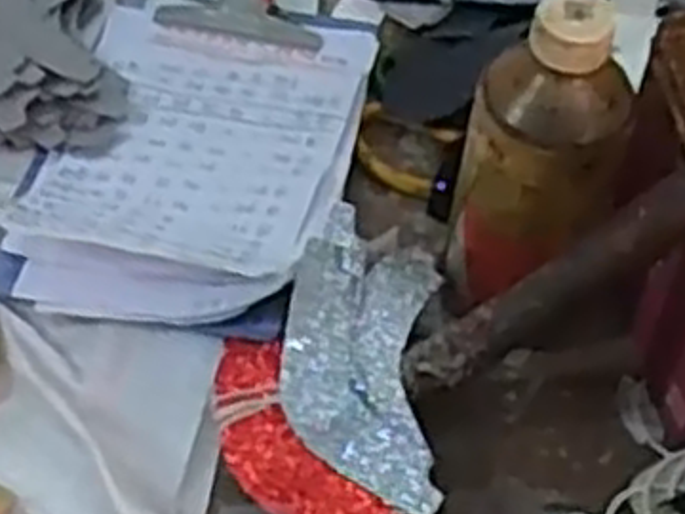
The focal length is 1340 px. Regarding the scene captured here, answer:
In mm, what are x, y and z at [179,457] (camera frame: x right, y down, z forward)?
(-72, 88, 594)

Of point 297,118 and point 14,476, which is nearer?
point 14,476

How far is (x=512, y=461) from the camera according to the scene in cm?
60.8

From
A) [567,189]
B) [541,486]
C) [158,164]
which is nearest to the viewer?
[567,189]

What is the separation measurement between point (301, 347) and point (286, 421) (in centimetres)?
3.3

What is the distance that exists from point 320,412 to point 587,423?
0.422ft

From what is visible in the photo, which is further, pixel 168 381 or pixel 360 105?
pixel 360 105

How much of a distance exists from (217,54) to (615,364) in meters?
0.27

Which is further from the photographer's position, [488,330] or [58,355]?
[58,355]

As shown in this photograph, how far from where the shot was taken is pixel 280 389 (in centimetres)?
59.0

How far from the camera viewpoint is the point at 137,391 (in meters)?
0.61

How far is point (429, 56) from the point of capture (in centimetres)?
74.0

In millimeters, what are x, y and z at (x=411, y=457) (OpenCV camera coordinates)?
(29, 84, 562)

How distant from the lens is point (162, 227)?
639 millimetres

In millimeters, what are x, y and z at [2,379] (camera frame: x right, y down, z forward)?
(-154, 56, 614)

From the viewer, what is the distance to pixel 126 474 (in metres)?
0.59

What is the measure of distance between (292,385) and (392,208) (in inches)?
5.26

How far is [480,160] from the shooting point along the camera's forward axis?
558mm

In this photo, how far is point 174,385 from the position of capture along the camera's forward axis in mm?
609

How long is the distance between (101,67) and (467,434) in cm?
27.1

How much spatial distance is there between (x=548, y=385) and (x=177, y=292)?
7.06 inches

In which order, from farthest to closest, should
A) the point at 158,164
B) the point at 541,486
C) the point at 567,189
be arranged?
the point at 158,164, the point at 541,486, the point at 567,189

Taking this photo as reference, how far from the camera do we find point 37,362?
61.7 cm
